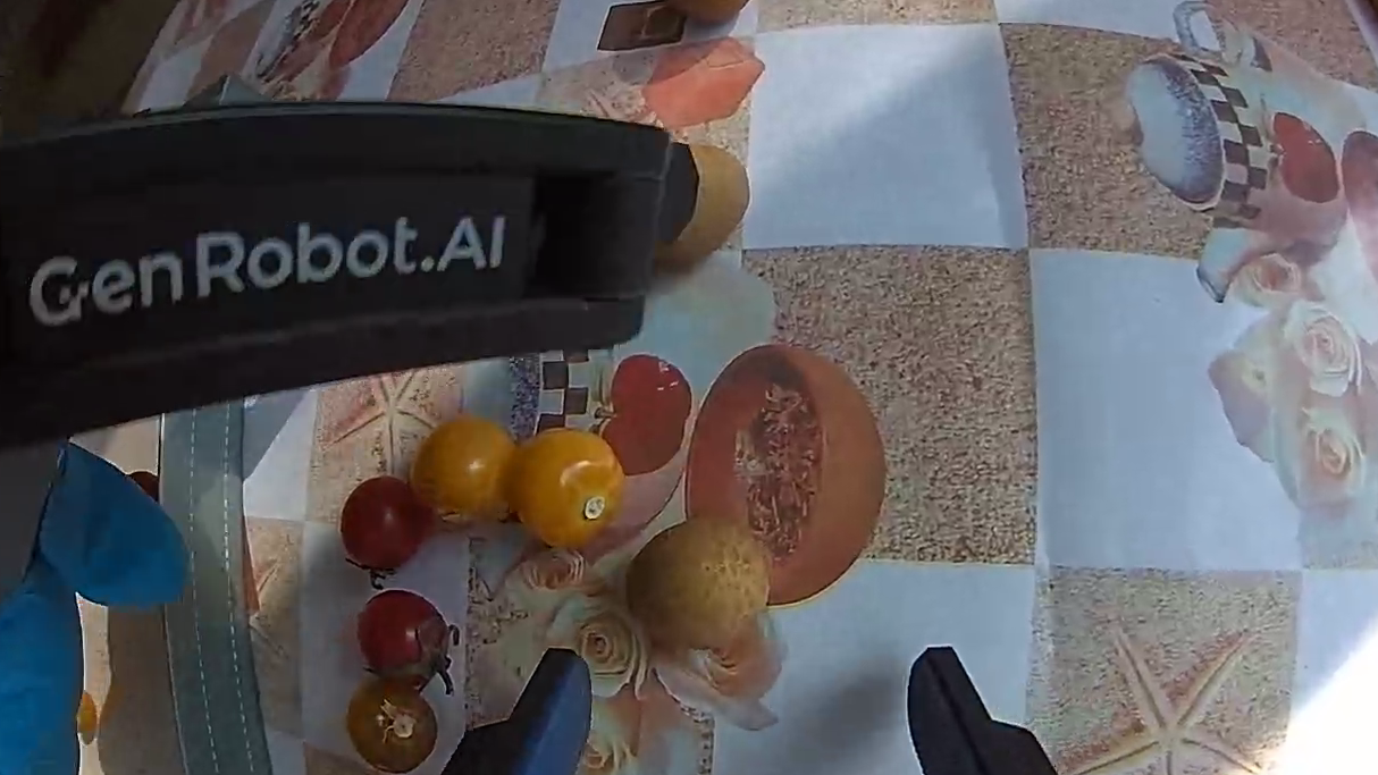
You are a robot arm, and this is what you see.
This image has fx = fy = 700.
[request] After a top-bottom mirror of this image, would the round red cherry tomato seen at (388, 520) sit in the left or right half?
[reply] left
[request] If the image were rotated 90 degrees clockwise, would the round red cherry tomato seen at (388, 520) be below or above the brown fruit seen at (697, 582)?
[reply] above
